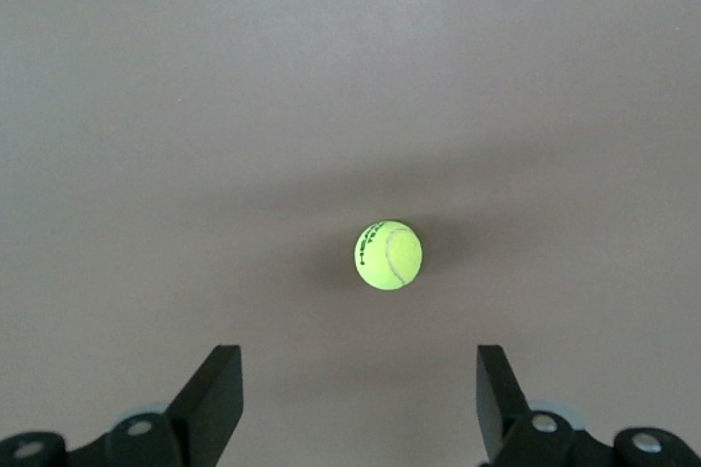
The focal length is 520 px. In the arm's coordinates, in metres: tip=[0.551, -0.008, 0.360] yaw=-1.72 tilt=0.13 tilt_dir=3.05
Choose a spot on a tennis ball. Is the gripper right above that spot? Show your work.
Tennis ball: pixel (389, 253)
Spot straight below the gripper: (378, 152)
Error right in the image ≈ 0.010 m
Error up in the image ≈ -0.085 m
Image right, in the arm's axes = (cos(yaw), sin(yaw)) = (cos(-1.72), sin(-1.72)) = (-0.149, -0.989)
Image up, in the arm's axes = (-sin(yaw), cos(yaw)) = (0.989, -0.149)
Move = error right × image right + error up × image up = 0.010 × (-0.149, -0.989) + (-0.085) × (0.989, -0.149) = (-0.086, 0.003) m
New position = tip + move = (0.551, -0.008) + (-0.086, 0.003) = (0.465, -0.005) m
Distance to move = √((-0.086)² + 0.003²) = 0.086 m
Lined up (within 0.02 m)? 0.086 ≥ 0.02, so no
